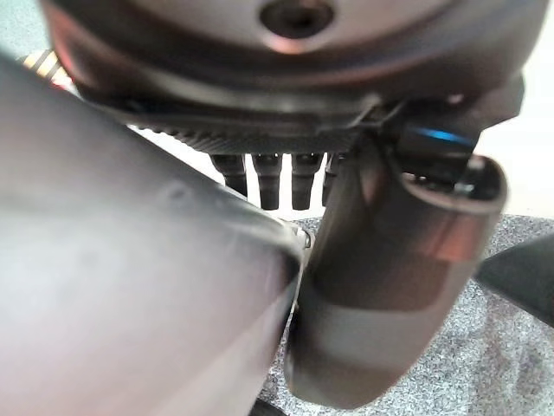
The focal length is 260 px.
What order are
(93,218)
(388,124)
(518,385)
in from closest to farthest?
(93,218)
(388,124)
(518,385)

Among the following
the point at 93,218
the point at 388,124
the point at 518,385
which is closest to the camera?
the point at 93,218

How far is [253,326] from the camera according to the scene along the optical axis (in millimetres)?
69

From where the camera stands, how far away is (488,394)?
461mm

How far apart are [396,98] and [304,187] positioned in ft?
0.329

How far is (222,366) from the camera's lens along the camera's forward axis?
0.202 feet

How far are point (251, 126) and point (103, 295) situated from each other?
4.6cm

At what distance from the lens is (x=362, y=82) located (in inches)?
2.08

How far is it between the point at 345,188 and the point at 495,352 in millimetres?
587

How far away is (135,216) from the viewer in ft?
0.149

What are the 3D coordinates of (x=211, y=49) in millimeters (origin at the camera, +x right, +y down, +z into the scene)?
(-14, -30, 47)

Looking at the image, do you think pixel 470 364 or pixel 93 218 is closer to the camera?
pixel 93 218

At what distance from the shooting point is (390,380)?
8.2cm

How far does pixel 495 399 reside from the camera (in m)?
0.459

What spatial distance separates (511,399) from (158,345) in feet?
2.133

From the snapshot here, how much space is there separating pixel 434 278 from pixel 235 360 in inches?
2.02

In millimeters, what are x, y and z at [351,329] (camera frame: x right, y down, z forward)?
(17, 30, 73)

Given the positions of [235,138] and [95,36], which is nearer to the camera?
[95,36]

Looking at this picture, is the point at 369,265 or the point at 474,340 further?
the point at 474,340

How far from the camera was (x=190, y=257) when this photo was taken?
0.053 m

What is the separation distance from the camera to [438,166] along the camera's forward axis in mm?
60

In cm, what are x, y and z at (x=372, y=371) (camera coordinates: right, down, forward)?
(2.5, 4.6, 8.0)
